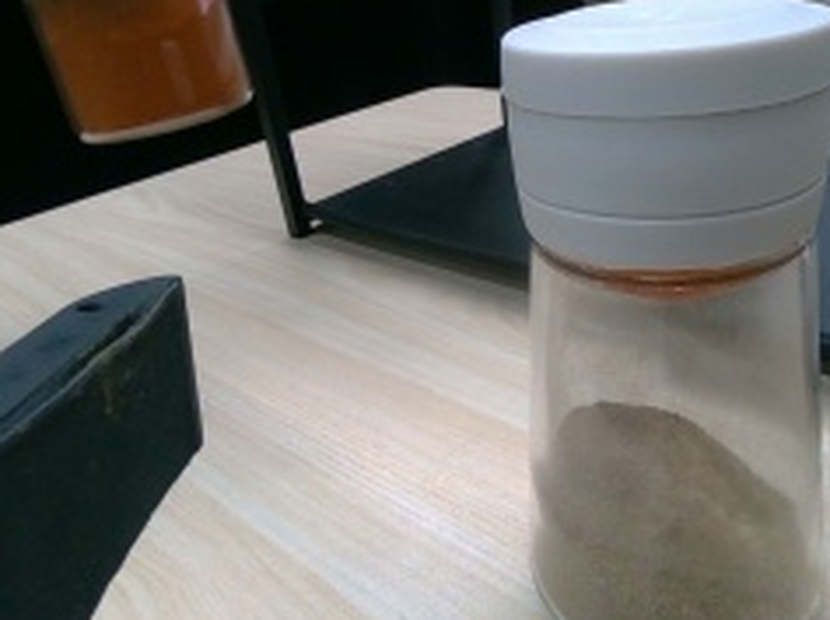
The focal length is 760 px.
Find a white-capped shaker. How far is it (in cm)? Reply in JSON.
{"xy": [670, 338], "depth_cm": 12.9}
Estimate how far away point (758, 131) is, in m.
0.113
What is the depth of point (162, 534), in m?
0.217
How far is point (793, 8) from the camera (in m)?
0.126
